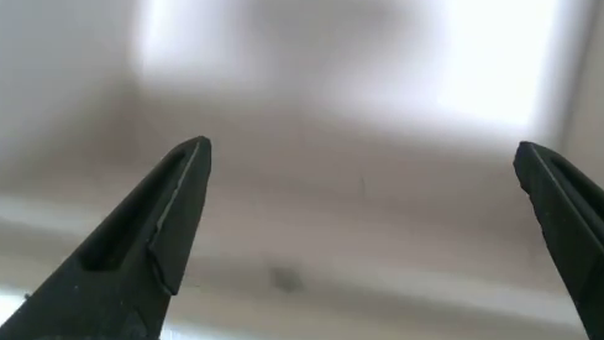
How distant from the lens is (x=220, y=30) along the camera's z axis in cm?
31.3

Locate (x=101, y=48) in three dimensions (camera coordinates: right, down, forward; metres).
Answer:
(-0.130, -0.080, 0.275)

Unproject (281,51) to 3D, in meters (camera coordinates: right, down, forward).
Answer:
(-0.016, -0.091, 0.312)

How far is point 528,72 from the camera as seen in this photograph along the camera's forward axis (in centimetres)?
28.6

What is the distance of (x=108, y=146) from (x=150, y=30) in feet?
0.311

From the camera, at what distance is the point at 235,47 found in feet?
1.034

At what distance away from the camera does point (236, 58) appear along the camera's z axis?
0.317m

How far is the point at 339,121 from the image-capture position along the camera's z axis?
31.6 centimetres

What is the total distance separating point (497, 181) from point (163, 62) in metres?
0.274

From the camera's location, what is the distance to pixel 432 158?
1.015ft

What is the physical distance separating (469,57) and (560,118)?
7.9 cm

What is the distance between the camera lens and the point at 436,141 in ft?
1.010

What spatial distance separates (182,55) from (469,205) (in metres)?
0.253

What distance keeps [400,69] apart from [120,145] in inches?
8.42

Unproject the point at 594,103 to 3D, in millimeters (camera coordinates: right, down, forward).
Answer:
(187, -43, 242)

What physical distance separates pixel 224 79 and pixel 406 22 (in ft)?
0.479

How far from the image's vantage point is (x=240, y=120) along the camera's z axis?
0.322 metres

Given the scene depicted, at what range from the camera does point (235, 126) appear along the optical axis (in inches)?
12.67
